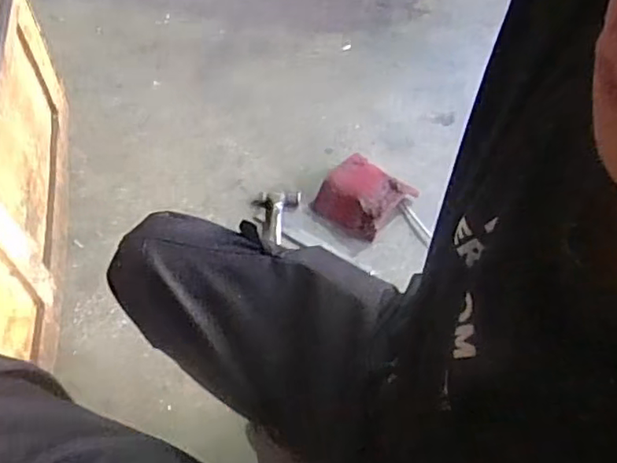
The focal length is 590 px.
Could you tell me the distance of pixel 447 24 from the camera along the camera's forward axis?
5.303ft

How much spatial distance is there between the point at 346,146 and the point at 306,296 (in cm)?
81.1

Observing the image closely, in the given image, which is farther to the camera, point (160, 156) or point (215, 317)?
point (160, 156)

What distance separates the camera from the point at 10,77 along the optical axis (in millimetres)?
1067

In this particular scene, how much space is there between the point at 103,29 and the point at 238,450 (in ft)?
3.837

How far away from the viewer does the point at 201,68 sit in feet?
5.023

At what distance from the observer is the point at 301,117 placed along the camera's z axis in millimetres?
1421

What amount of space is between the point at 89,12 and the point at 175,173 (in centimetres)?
65.8

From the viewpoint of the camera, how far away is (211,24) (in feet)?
5.315

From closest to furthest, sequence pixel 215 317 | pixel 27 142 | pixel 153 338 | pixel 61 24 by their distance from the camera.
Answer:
pixel 215 317 → pixel 153 338 → pixel 27 142 → pixel 61 24

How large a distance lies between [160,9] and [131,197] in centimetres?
68.4

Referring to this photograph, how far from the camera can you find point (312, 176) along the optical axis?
4.219 feet

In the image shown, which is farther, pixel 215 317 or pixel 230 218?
pixel 230 218

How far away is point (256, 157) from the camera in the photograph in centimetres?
132.8

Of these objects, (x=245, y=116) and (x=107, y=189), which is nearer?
(x=107, y=189)

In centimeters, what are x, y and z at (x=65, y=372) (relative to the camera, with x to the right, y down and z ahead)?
(-40.4, 23.4, 97.9)

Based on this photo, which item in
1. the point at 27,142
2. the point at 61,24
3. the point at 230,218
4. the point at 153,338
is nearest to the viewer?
the point at 153,338

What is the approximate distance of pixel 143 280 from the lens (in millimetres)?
658

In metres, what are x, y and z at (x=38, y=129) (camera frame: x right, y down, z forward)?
(-0.530, -0.200, 1.151)

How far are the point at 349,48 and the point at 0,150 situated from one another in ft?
3.041

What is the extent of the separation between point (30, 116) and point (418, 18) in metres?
1.040

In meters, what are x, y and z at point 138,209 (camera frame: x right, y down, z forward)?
(-0.354, -0.045, 1.226)

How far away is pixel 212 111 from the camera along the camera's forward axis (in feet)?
4.705
